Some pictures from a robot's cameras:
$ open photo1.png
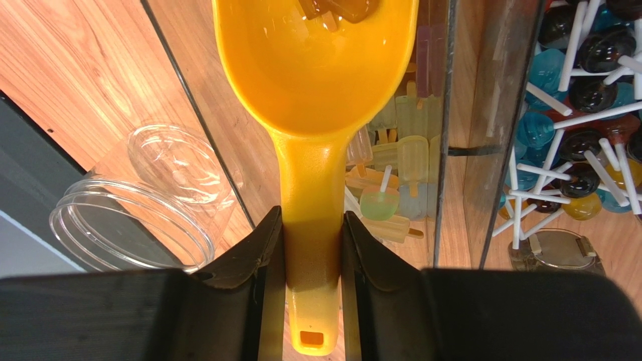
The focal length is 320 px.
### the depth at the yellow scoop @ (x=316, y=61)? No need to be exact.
About 4 inches.

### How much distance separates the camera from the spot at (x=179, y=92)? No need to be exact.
About 7 inches.

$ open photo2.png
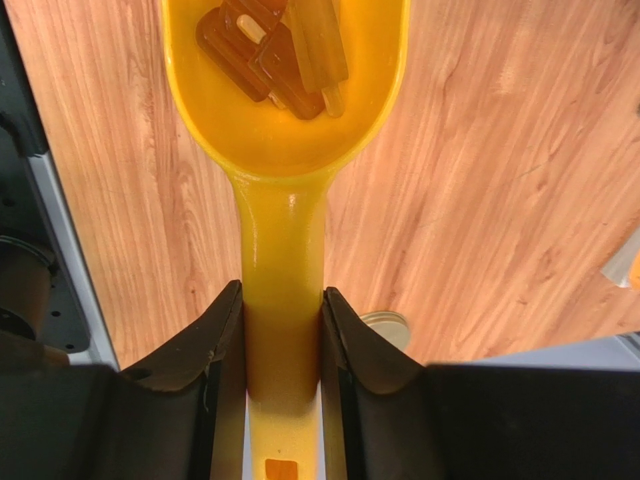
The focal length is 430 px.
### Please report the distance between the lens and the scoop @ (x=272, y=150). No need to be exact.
About 4 inches.

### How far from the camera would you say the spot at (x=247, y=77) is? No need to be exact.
About 4 inches.

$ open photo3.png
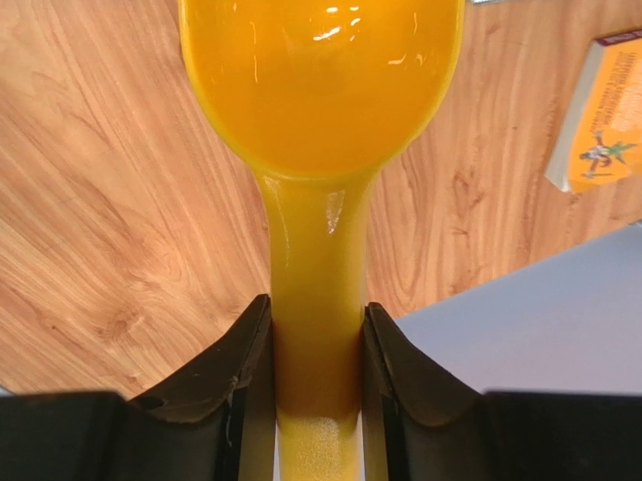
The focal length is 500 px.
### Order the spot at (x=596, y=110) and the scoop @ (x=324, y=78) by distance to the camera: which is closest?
The scoop @ (x=324, y=78).

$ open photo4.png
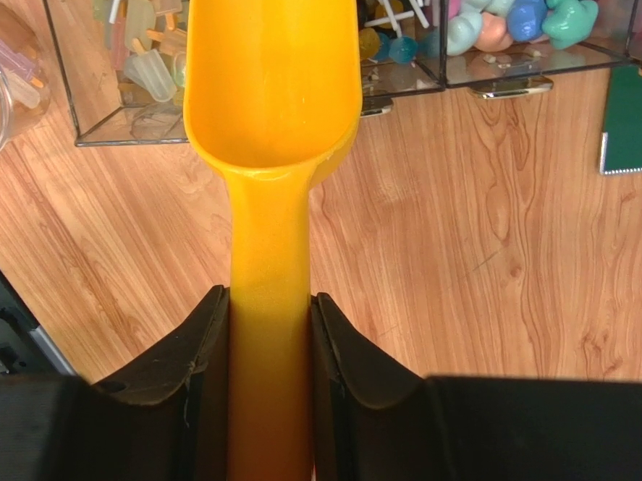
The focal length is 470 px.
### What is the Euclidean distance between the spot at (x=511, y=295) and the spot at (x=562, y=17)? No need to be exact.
About 8 inches.

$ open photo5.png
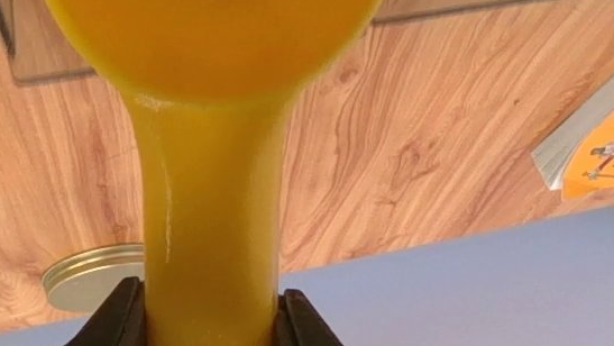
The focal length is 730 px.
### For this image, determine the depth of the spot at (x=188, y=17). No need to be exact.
About 4 inches.

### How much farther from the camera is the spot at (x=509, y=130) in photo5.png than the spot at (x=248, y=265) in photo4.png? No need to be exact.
12 inches.

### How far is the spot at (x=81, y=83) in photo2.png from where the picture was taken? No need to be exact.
About 9 inches.

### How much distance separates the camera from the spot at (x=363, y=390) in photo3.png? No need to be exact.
About 4 inches.

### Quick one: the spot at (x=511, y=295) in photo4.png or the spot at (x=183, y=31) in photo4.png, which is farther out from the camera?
The spot at (x=511, y=295) in photo4.png.

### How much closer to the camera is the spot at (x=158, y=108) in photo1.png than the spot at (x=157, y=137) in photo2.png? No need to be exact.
3 inches.

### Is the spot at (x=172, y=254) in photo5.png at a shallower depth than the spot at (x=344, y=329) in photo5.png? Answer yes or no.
Yes.

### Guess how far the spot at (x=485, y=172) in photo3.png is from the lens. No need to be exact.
About 17 inches.

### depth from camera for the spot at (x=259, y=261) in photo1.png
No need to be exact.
About 3 inches.

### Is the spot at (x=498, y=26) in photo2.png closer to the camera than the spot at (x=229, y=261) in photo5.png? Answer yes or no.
No.

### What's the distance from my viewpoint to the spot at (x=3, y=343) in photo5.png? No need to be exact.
About 22 inches.

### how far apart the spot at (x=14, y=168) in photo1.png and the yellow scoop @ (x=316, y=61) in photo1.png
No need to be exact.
About 10 inches.

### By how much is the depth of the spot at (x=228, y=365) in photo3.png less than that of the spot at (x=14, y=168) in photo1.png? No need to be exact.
6 inches.

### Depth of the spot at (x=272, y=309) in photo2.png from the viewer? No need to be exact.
About 5 inches.

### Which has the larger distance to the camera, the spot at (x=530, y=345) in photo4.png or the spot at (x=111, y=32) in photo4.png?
The spot at (x=530, y=345) in photo4.png.

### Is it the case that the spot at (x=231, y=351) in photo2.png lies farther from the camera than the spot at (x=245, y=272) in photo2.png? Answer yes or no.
No.

